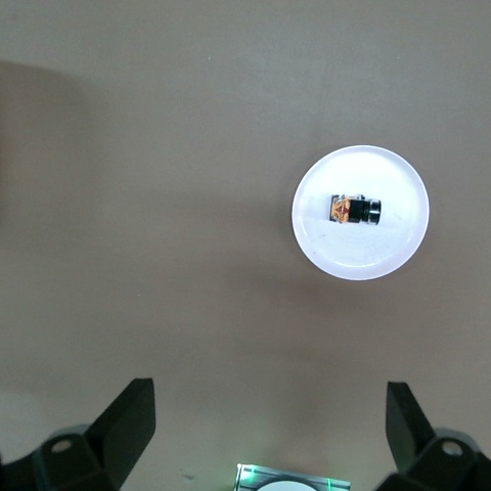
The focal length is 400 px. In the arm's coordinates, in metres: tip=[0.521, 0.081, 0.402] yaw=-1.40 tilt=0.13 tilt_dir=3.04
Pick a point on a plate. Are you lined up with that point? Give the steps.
Plate: at (351, 251)
Going straight down, the gripper lands at: (298, 222)
Error right in the image ≈ 0.075 m
Error up in the image ≈ -0.043 m
Image right, in the arm's axes = (cos(yaw), sin(yaw)) = (cos(-1.40), sin(-1.40)) = (0.170, -0.985)
Image up, in the arm's axes = (-sin(yaw), cos(yaw)) = (0.985, 0.170)
Move = error right · image right + error up · image up = 0.075 · (0.170, -0.985) + (-0.043) · (0.985, 0.170) = (-0.030, -0.081) m
Target = tip + move = (0.521, 0.081) + (-0.030, -0.081) = (0.491, 0.000) m
Distance to move = √((-0.030)² + (-0.081)²) = 0.086 m
Lined up (within 0.02 m)? 0.086 ≥ 0.02, so no
